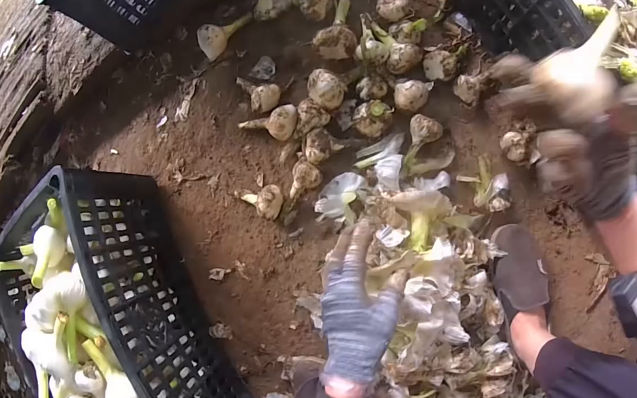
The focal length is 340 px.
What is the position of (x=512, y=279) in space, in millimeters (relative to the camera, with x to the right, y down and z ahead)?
(278, 114, 431)

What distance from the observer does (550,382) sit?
27.5 cm

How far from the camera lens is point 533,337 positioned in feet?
1.237

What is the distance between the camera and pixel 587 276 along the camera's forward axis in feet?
1.500

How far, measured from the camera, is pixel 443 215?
44.6 cm

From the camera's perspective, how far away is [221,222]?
0.543m

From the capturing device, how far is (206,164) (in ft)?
1.806

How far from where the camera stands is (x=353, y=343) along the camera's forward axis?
303mm

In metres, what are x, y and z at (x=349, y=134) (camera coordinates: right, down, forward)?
(0.044, -0.099, 0.525)

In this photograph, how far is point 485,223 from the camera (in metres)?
0.480

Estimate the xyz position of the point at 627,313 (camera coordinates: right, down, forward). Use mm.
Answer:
(267, 94, 197)

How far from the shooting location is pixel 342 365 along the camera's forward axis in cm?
30.7
